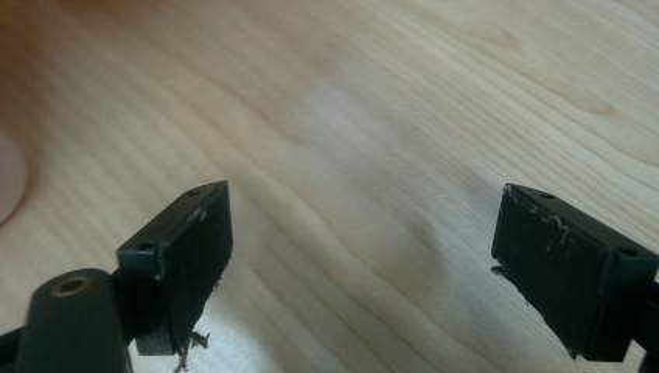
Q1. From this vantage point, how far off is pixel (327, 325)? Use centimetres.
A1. 11.3

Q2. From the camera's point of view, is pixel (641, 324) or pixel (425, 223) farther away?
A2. pixel (425, 223)

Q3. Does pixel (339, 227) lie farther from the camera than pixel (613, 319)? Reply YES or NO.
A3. YES

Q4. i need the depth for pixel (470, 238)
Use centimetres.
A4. 12.3

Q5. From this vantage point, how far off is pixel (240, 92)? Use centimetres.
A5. 13.2

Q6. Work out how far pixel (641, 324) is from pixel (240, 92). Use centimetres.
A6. 13.2

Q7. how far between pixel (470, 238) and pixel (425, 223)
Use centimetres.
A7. 1.7

